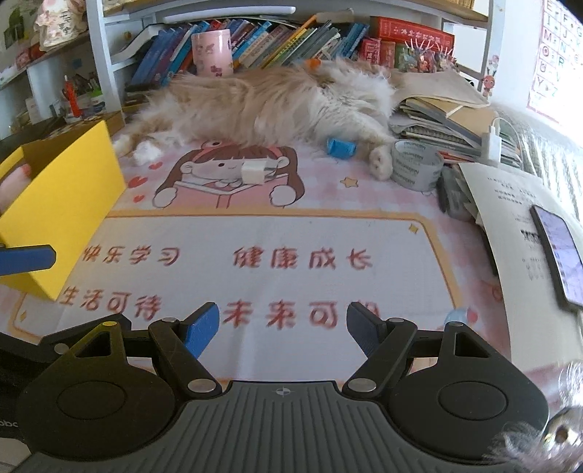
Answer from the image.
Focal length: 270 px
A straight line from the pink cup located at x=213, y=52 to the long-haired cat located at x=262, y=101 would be 23cm long.
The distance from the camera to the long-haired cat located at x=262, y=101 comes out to 39cm.
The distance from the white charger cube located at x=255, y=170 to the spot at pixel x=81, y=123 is 57cm.
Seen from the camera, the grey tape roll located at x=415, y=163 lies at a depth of 32cm.
